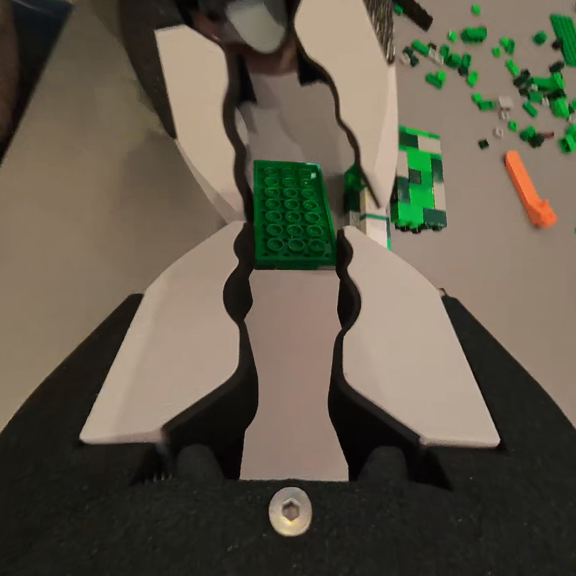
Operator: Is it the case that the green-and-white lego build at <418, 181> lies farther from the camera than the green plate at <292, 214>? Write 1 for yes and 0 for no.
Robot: 1
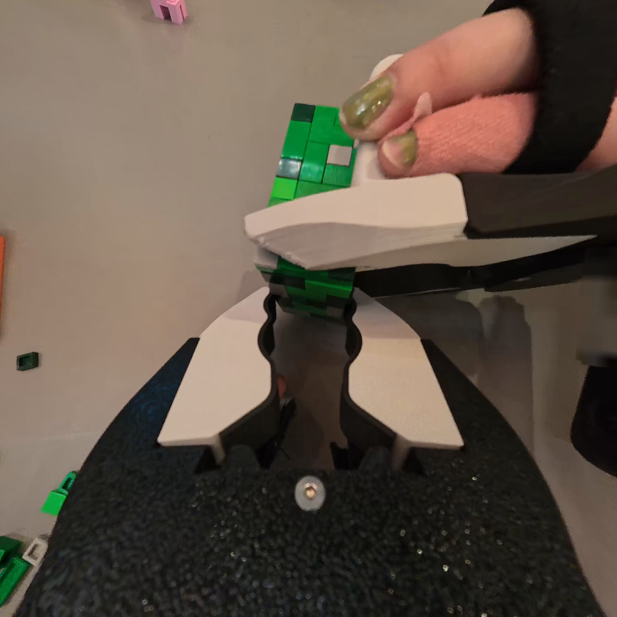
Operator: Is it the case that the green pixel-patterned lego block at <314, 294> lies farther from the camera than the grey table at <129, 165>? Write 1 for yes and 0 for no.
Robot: 0
